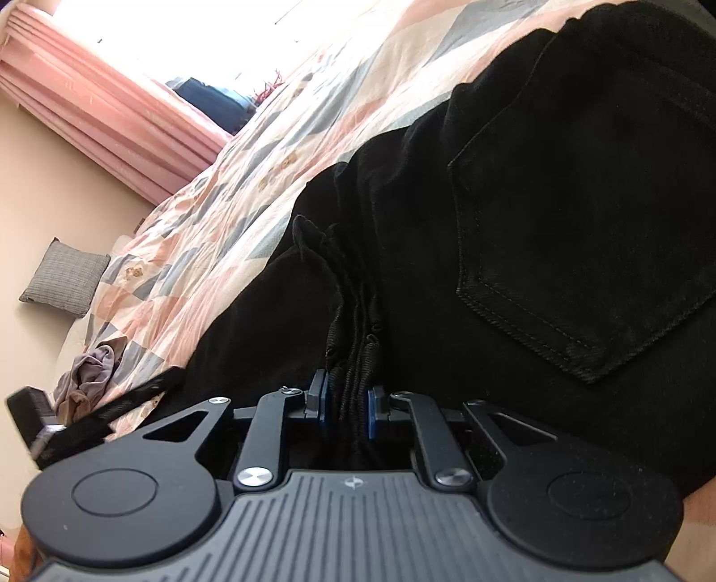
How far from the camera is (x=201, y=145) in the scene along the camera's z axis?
67.09 inches

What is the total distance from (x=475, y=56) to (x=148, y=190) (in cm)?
233.8

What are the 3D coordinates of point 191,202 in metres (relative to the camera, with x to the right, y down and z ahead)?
(-0.611, -0.372, 1.078)

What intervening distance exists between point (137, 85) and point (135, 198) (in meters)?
0.850

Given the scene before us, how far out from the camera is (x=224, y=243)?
0.503m

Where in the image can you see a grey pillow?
[67, 278]

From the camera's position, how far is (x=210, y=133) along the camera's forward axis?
5.450ft

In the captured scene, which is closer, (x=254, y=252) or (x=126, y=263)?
(x=254, y=252)

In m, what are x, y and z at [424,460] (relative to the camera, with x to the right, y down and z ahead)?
(0.014, 0.032, 0.062)

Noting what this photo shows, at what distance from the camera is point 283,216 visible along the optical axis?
0.320 meters

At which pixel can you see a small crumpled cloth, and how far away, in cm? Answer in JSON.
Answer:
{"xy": [96, 371], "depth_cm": 64.8}

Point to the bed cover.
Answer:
(210, 210)

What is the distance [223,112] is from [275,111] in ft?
4.655

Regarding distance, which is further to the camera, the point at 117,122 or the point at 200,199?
the point at 117,122

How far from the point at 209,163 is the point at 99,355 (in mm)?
1524

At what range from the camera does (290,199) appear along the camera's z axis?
0.345 metres

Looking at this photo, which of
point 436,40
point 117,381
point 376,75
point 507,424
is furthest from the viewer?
point 117,381

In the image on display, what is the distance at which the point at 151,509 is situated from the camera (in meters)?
0.041

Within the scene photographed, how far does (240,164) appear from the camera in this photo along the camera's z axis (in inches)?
31.56

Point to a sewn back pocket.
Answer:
[577,250]

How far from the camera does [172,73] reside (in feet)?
5.409

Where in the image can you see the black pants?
(559,215)
